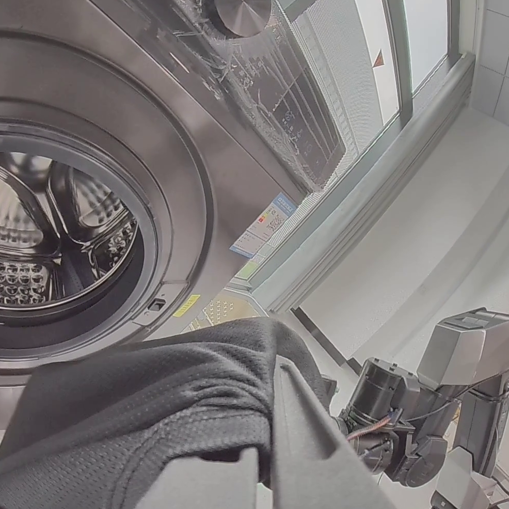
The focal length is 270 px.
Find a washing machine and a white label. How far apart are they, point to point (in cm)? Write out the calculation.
Washing machine: pixel (78, 109), depth ≈ 17.8 cm
White label: pixel (274, 217), depth ≈ 40.1 cm
Gap across the image ≈ 18.5 cm
Depth gap = 40.1 - 17.8 = 22.3 cm
Total distance = √(gap across the image² + depth gap²) = √(18.5² + 22.3²) = 29.0 cm
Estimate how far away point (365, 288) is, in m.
2.29
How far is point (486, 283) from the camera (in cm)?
191.0
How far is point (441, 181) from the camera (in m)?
2.23
